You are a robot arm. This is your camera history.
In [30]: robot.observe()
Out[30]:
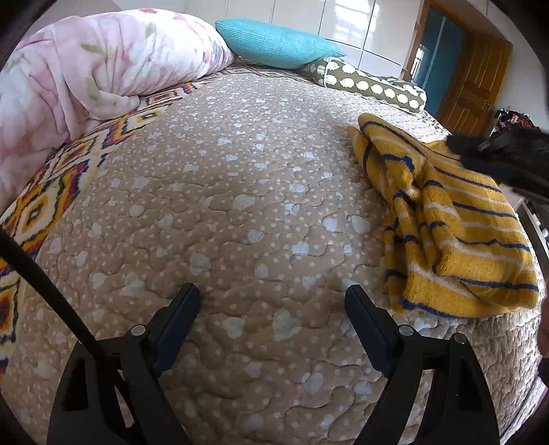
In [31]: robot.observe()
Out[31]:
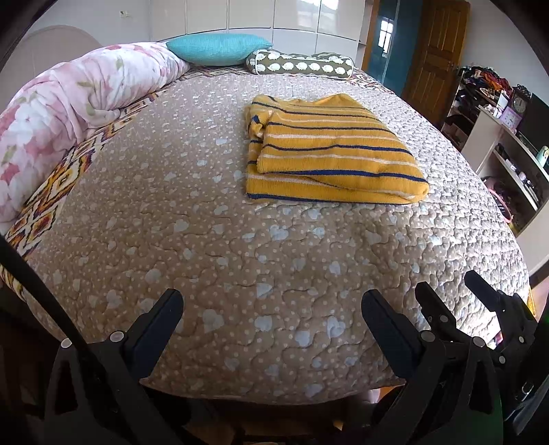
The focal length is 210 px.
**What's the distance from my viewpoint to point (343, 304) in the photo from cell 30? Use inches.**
About 4.6 in

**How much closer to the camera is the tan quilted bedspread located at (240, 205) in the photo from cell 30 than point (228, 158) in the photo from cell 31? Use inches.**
4.4 in

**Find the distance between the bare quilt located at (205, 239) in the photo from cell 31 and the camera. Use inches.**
About 8.1 in

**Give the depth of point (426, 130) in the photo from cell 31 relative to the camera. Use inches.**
About 15.9 in

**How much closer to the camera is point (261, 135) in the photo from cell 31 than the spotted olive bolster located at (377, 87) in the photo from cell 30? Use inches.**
9.1 in

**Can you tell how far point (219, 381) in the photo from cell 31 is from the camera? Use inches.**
About 5.3 in

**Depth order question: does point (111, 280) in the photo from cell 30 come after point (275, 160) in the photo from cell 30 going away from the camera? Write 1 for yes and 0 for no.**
0

